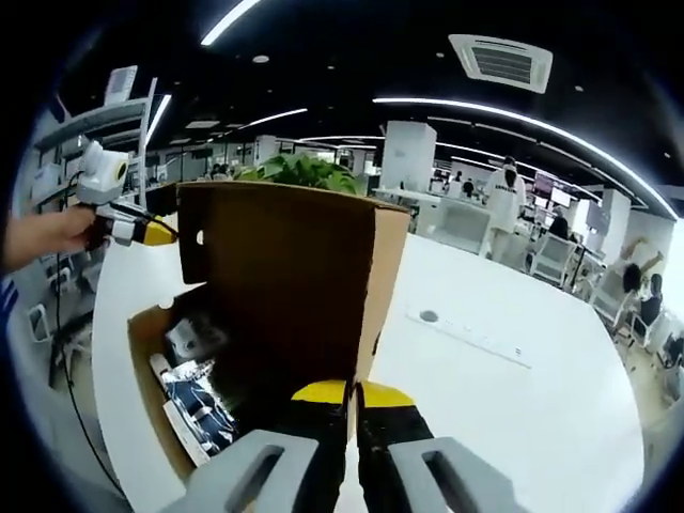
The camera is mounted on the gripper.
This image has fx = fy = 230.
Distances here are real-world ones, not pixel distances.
- dist the point at <393, 181> to the point at <226, 271>: 530.6 cm.
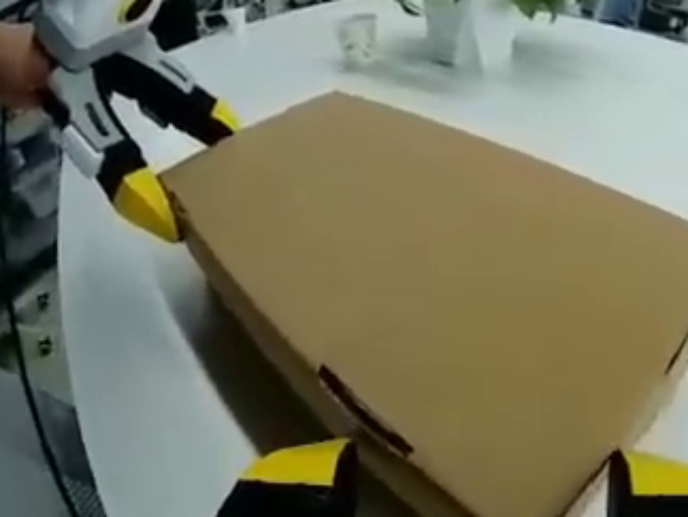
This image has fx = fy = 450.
- dist the point at <269, 447> to the point at <182, 41>: 266.5 cm.
